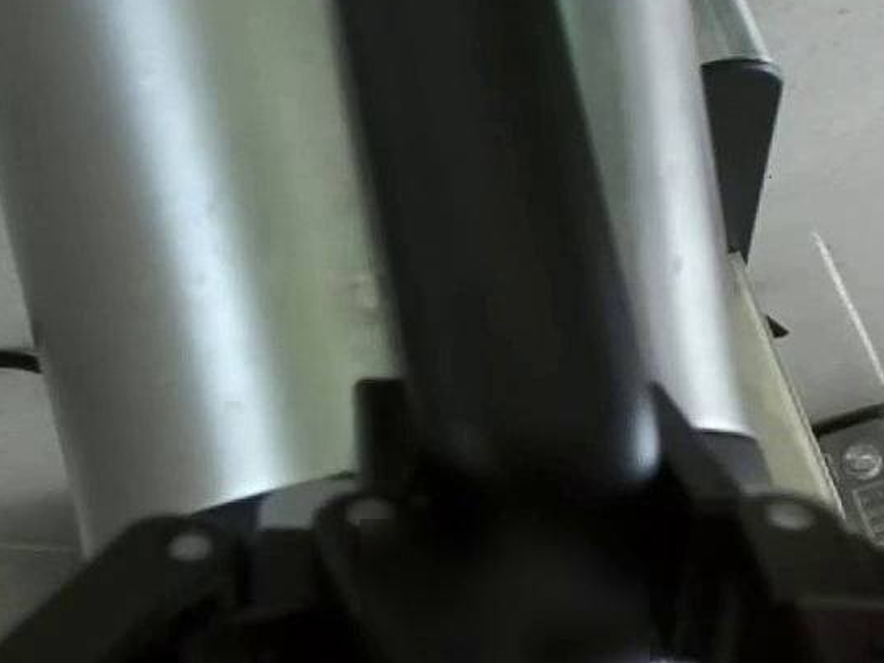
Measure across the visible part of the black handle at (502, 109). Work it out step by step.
Physical span ≈ 2.9 cm
Edge pixels: (357, 143), (582, 91)
Span in pixels = √((582 − 357)² + (143 − 91)²) = 231 px
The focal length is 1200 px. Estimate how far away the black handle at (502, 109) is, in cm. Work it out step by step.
Depth = focal length × physical span / span in pixels = 1200 × 2.9 / 231 = 15.1 cm
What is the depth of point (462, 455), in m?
0.136
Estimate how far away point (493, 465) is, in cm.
13.5
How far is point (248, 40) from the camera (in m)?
0.192
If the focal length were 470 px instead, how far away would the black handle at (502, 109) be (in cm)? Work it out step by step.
Depth = focal length × physical span / span in pixels = 470 × 2.9 / 231 = 5.9 cm
